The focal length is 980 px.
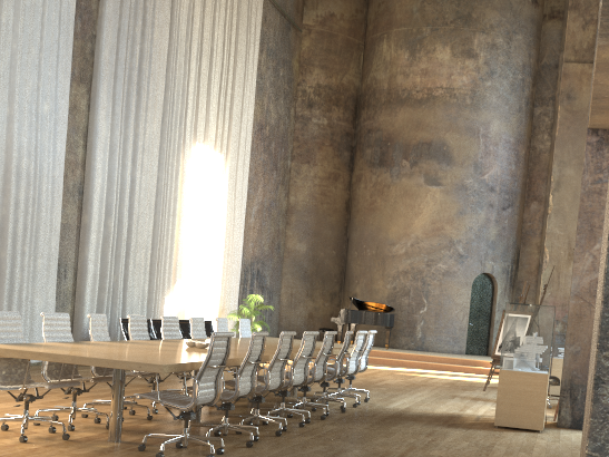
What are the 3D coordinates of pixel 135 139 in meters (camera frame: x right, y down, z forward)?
(-2.99, -1.53, 18.02)

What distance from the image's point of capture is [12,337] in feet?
27.3

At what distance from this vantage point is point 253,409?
10.5 metres

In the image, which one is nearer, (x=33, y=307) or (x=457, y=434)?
(x=457, y=434)

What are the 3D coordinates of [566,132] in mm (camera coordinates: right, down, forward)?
(5162, -1885, 19522)

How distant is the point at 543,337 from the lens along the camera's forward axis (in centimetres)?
5017

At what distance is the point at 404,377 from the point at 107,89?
26.4ft

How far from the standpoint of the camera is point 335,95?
93.8 feet

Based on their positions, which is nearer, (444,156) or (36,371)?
(36,371)

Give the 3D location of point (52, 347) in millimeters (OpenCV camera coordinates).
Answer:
(-2090, 989, 8212)

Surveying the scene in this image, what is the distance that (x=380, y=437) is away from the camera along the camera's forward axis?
990 centimetres

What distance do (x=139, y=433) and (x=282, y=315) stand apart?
18.8 m

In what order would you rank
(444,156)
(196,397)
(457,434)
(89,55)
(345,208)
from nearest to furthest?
(196,397) < (457,434) < (89,55) < (444,156) < (345,208)

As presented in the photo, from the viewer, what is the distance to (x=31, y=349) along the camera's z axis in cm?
772

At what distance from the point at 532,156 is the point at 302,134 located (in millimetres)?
6531

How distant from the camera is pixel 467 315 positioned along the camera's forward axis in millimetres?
26420

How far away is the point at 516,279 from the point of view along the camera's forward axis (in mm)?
27585

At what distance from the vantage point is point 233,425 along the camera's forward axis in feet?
28.7

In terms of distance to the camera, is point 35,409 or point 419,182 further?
point 419,182

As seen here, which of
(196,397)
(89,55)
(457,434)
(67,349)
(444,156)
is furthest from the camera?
(444,156)

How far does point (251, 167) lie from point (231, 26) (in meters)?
3.69

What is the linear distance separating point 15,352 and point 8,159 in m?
7.07

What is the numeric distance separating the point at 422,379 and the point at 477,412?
6.26m
